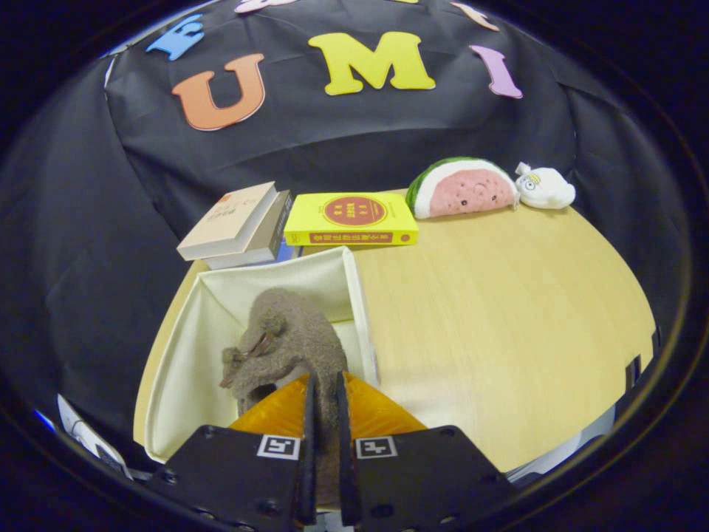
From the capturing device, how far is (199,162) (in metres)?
0.617

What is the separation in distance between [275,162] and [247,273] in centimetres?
60.2

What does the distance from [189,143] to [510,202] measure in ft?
3.322

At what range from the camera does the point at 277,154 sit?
660 mm

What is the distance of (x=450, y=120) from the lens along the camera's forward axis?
611 mm

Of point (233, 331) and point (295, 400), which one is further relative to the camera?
point (233, 331)

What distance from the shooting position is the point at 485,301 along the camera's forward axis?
1.147 ft

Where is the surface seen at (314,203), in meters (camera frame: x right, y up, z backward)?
(-0.089, 0.161, -0.513)

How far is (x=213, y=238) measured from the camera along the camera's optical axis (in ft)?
1.292

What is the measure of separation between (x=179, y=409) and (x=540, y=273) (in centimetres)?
59.9

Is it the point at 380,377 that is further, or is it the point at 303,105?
the point at 303,105

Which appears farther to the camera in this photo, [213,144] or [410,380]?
[213,144]

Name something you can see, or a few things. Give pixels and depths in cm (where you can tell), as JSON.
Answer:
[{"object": "open storage box", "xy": [190, 346], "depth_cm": 19.6}, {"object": "brown shoe", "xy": [289, 340]}, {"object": "pale wooden table", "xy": [507, 310], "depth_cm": 32.5}]

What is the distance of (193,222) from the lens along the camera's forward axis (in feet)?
2.504

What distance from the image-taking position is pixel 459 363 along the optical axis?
277 mm

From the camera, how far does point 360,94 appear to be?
1.799ft

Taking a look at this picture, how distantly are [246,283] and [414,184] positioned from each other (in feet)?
1.474

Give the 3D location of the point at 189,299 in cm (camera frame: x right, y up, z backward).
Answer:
(-18.7, -4.3, -22.1)
